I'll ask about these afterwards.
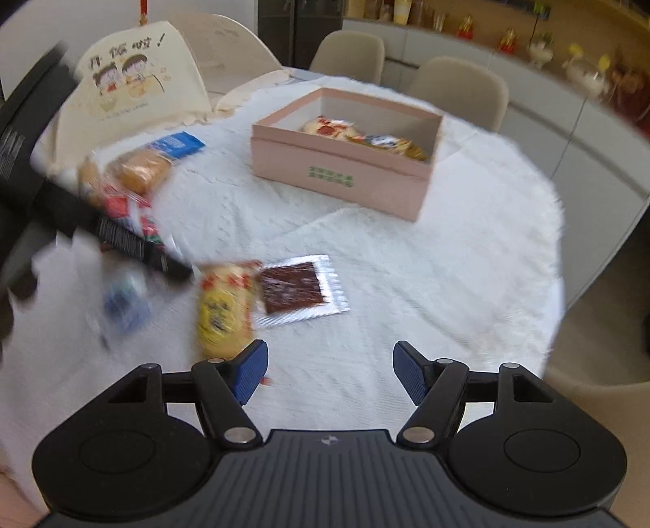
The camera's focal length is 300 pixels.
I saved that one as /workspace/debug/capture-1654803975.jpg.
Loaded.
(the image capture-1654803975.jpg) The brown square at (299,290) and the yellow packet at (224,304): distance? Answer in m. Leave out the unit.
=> 0.063
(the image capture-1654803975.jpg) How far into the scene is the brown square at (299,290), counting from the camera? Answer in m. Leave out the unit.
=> 0.237
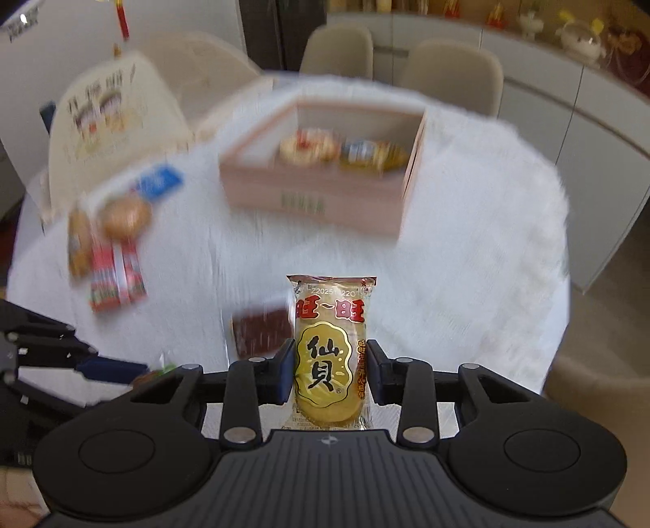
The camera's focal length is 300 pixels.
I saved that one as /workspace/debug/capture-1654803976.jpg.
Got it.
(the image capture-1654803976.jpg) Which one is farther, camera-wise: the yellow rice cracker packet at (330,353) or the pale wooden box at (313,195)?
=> pale wooden box
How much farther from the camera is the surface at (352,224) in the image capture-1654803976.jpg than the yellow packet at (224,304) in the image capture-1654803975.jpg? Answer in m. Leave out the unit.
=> 0.097
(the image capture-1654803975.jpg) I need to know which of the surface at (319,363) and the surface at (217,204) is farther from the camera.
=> surface at (217,204)
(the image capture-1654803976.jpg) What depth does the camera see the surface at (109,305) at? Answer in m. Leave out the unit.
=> 0.242
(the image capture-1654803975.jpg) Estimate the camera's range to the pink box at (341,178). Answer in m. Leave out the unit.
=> 0.299
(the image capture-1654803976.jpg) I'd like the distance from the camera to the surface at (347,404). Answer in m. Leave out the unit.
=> 0.112
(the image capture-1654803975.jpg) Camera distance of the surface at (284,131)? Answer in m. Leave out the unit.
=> 0.285
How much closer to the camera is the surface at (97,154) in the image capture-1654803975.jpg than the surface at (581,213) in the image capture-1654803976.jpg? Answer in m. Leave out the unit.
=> 0.523
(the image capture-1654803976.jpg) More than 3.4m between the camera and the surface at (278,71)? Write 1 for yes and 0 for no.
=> 0
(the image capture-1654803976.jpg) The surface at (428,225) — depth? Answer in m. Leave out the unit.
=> 0.299
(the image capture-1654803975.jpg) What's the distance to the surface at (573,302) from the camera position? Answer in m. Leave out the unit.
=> 1.133
